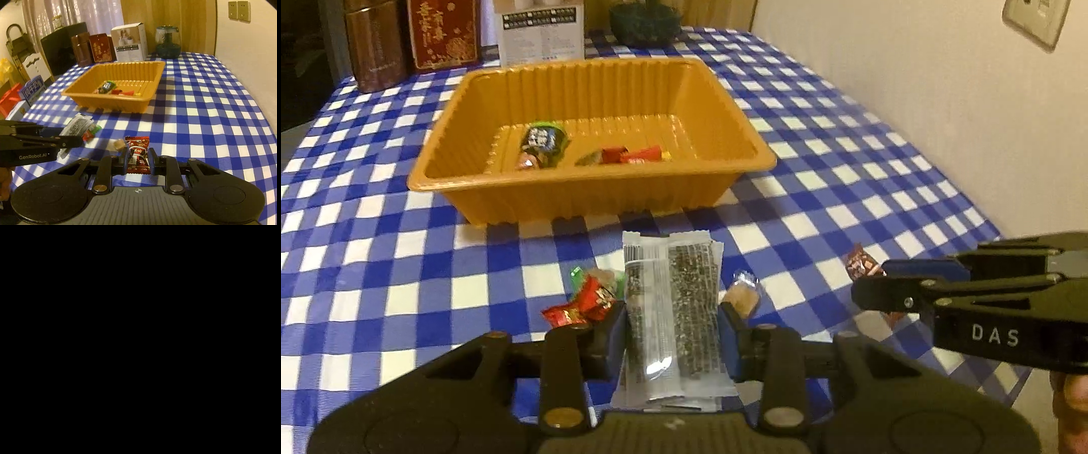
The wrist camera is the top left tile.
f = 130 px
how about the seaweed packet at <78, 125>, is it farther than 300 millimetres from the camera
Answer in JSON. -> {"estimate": false}
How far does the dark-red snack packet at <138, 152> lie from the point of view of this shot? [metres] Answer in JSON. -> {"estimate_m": 0.14}
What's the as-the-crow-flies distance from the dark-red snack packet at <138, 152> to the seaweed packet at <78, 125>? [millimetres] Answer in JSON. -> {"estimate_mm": 115}
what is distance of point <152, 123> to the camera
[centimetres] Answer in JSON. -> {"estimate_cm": 29}
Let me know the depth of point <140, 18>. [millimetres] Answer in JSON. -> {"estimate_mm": 529}
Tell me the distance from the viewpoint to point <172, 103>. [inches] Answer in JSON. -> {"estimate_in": 13}
